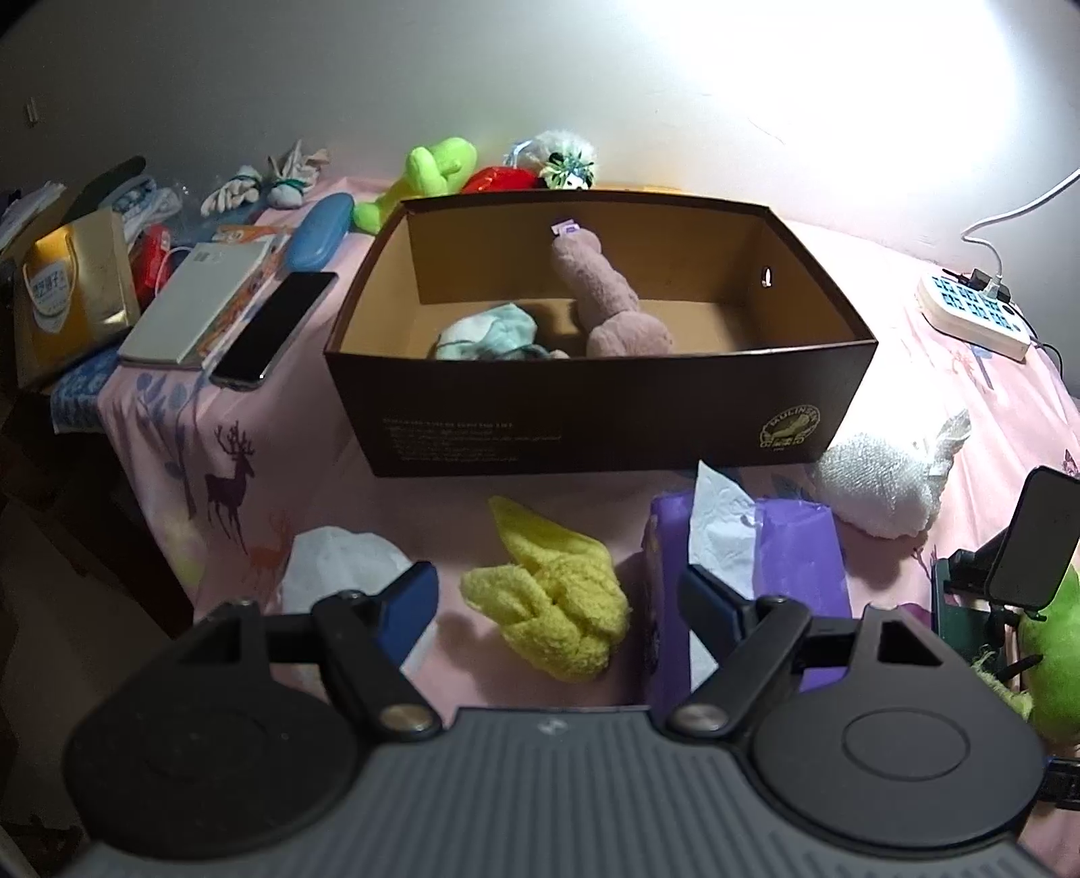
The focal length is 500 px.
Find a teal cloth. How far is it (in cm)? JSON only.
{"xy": [493, 331], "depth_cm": 33.0}
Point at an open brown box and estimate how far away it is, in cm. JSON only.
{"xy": [607, 419], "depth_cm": 28.1}
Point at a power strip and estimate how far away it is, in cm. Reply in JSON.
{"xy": [972, 318], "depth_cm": 43.1}
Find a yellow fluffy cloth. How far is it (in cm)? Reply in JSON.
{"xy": [561, 629], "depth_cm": 22.3}
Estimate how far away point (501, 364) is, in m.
0.238
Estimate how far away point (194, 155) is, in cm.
65.9
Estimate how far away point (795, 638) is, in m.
0.080
